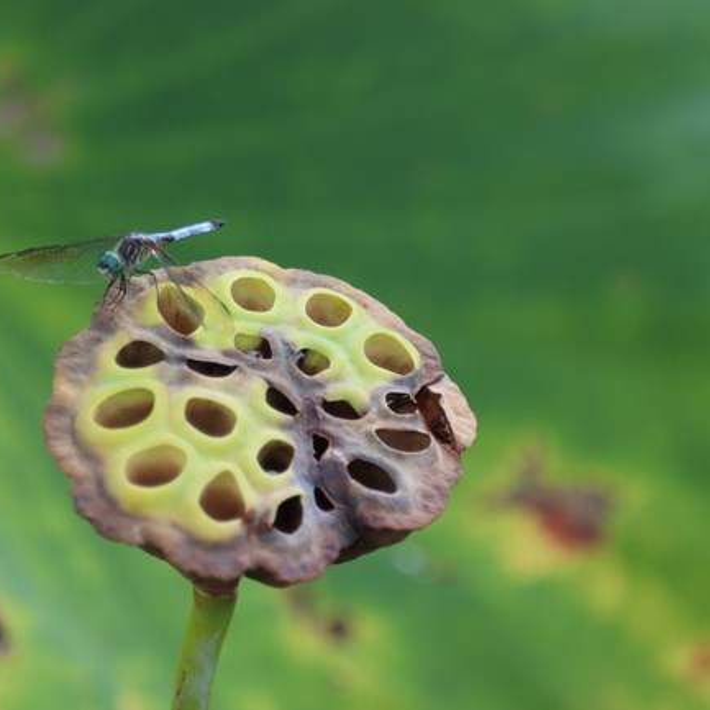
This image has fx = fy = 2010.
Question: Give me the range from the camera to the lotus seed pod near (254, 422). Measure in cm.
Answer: roughly 48.3 cm

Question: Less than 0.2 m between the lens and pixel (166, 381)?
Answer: no

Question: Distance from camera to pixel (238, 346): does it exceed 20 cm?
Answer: yes

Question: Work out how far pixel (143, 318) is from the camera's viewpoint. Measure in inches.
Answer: roughly 19.6 in

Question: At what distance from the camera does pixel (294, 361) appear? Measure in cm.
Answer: roughly 49.8 cm

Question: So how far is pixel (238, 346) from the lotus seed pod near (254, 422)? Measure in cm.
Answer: roughly 2.6 cm

